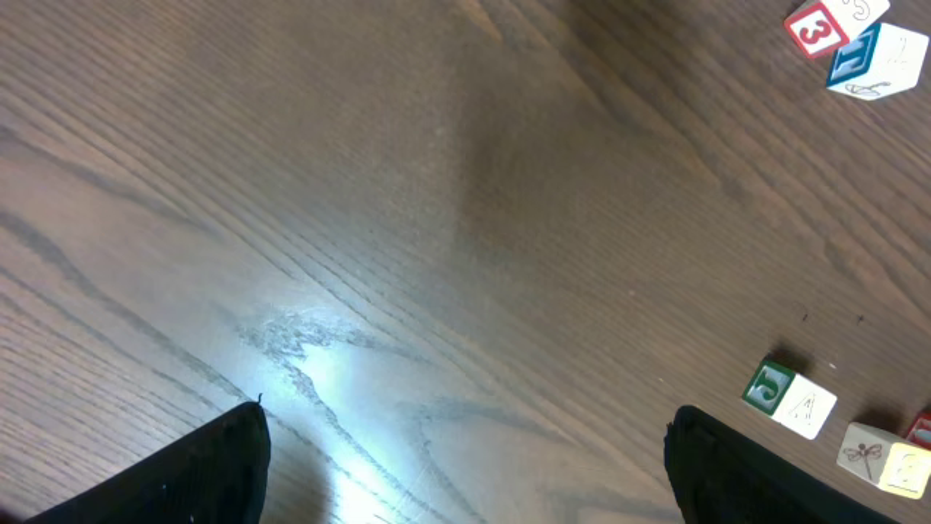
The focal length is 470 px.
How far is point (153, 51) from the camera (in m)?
0.256
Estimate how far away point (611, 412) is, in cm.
29.2
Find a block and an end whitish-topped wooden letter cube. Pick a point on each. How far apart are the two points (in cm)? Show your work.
Block: at (877, 64), depth: about 25.8 cm
End whitish-topped wooden letter cube: at (796, 402), depth: about 27.0 cm
Offset across the image: about 19.3 cm
Depth offset = 27.0 - 25.8 = 1.2 cm
Distance = sqrt(offset across the image^2 + depth offset^2) = sqrt(19.3^2 + 1.2^2) = 19.3 cm
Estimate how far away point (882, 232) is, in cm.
29.8
